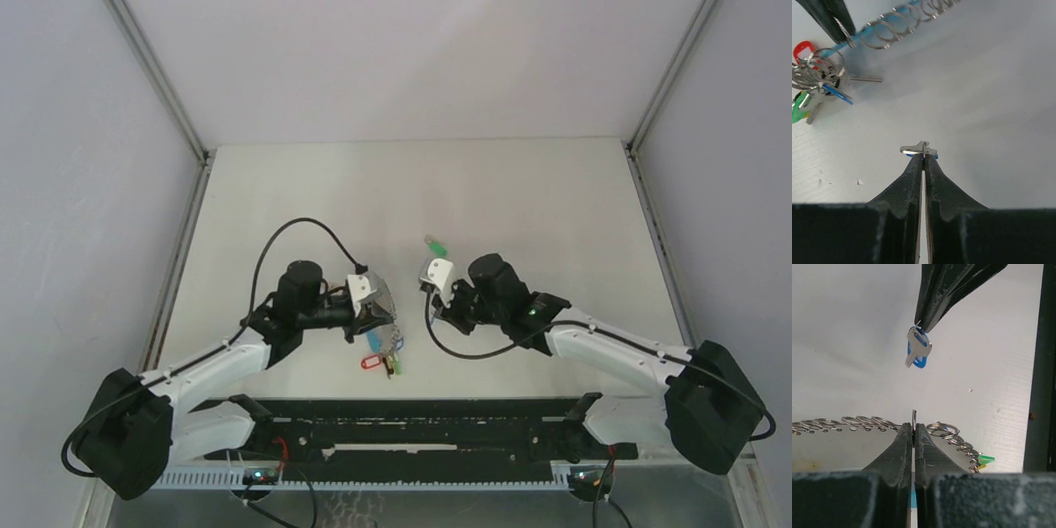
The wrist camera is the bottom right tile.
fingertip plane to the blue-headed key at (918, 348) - 7.6 cm
